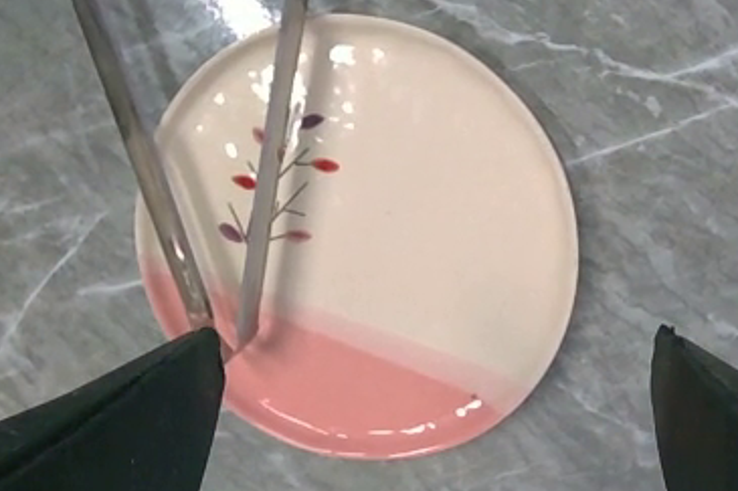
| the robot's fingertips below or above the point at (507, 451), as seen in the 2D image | Above |
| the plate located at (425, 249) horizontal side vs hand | Left |
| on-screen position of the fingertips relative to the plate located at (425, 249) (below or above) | Below |
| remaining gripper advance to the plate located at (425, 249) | 152 millimetres |
